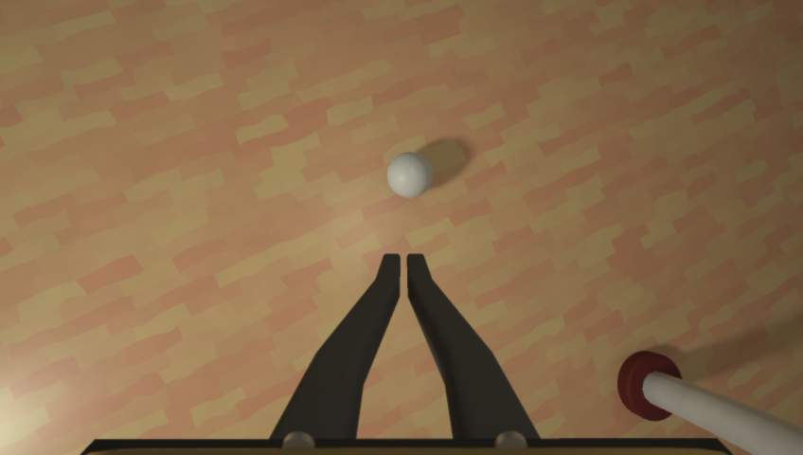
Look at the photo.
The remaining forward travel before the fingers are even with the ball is 11in.
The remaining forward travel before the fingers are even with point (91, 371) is 8in.
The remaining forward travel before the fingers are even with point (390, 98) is 15in.
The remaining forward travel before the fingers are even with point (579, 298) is 13in.
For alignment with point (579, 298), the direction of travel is right.
